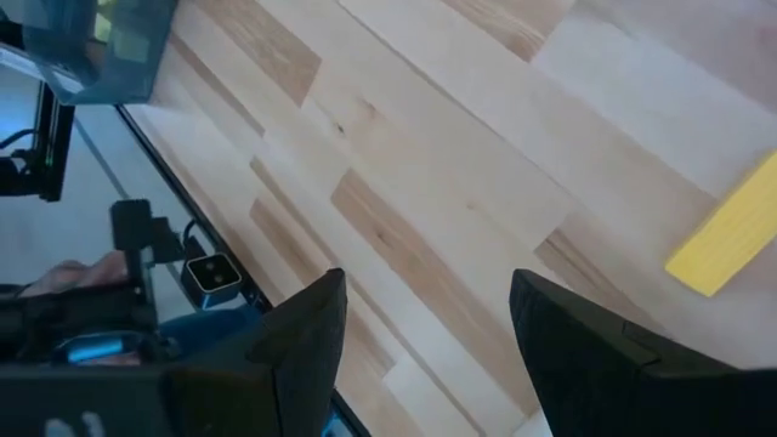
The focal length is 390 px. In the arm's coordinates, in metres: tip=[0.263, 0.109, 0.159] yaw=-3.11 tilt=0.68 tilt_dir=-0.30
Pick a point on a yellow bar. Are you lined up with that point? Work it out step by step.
Yellow bar: pixel (729, 231)
Where the gripper would land if it went straight down: (573, 219)
Error right in the image ≈ 0.072 m
Error up in the image ≈ 0.002 m
Image right, in the arm's axes = (cos(yaw), sin(yaw)) = (cos(-3.11), sin(-3.11)) = (-1.000, -0.032)
Image up, in the arm's axes = (-sin(yaw), cos(yaw)) = (0.032, -1.000)
Move = error right × image right + error up × image up = 0.072 × (-1.000, -0.032) + 0.002 × (0.032, -1.000) = (-0.072, -0.004) m
New position = tip + move = (0.263, 0.109) + (-0.072, -0.004) = (0.191, 0.105) m
Length of the move = √((-0.072)² + (-0.004)²) = 0.072 m
Lined up (within 0.02 m)? 0.072 ≥ 0.02, so no
